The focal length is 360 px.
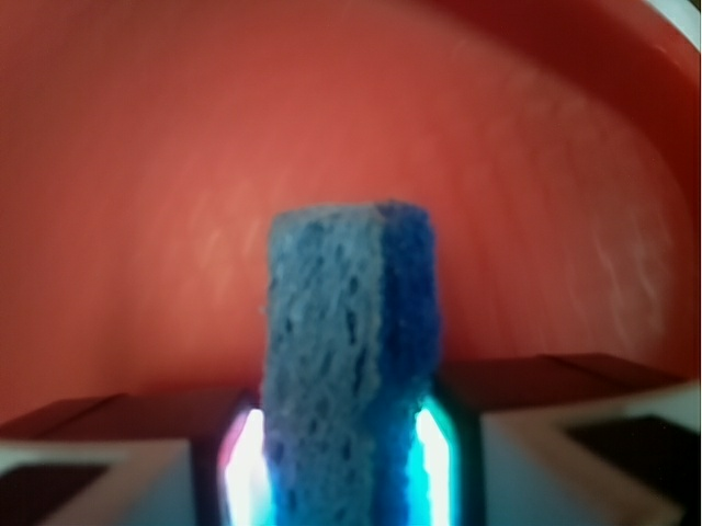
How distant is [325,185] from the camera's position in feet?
0.301

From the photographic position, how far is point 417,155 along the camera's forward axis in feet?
0.303
